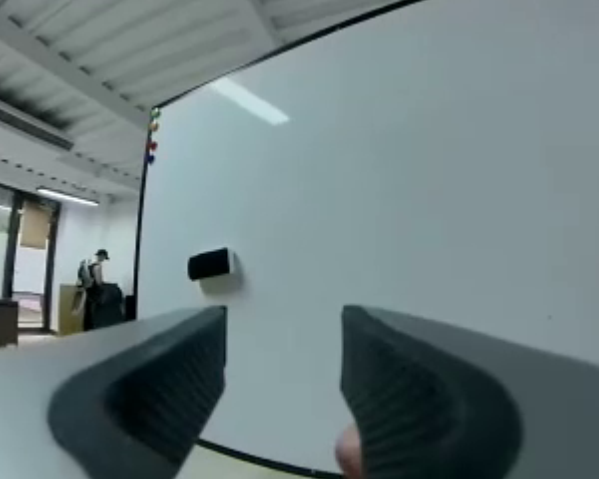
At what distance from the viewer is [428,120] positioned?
469mm

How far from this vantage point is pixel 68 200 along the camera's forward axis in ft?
16.545

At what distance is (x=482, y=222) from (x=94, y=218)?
6211mm

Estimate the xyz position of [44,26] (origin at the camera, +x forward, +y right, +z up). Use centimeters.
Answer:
(145.4, -196.3, 148.7)

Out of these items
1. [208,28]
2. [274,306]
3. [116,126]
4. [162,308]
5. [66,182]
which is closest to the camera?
[274,306]

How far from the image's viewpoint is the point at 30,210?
4468mm

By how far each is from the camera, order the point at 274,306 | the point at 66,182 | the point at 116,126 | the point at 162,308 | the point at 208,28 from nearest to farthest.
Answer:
the point at 274,306 → the point at 162,308 → the point at 208,28 → the point at 116,126 → the point at 66,182

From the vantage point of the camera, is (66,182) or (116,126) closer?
(116,126)

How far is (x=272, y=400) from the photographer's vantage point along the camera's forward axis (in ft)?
1.831

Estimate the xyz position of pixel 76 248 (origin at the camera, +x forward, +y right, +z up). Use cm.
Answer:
(496.3, -414.0, -36.9)

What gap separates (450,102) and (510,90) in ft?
0.346

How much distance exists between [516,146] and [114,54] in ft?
9.200

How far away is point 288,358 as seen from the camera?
552 millimetres

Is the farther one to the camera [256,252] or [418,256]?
[256,252]

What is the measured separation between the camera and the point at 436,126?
46.3 centimetres

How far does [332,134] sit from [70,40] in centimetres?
257.0

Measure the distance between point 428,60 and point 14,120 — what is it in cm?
366.8

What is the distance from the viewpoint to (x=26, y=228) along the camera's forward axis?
4.432 metres

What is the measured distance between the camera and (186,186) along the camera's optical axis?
2.355 feet

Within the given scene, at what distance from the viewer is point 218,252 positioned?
2.025 feet

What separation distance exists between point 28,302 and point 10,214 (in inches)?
65.40

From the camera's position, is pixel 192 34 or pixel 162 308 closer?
pixel 162 308

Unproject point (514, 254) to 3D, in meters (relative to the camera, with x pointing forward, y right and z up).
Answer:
(0.403, 0.312, -0.036)
